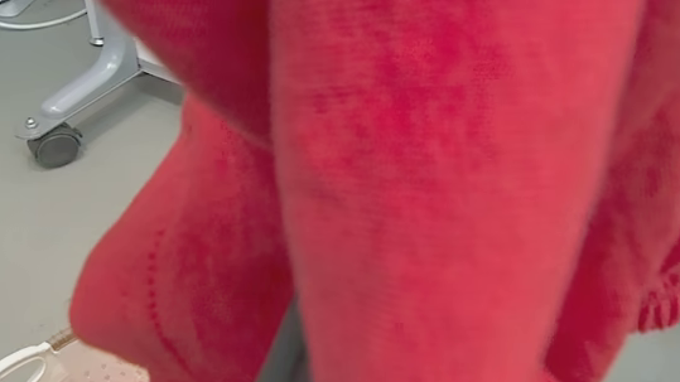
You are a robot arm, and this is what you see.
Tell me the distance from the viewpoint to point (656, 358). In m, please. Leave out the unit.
0.683
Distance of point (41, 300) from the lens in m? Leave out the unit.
0.707
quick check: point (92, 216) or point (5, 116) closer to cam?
point (92, 216)
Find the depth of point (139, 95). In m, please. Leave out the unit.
0.988
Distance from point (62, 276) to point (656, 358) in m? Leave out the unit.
0.687
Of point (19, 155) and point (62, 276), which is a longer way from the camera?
point (19, 155)
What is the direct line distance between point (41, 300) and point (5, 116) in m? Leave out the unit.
0.363
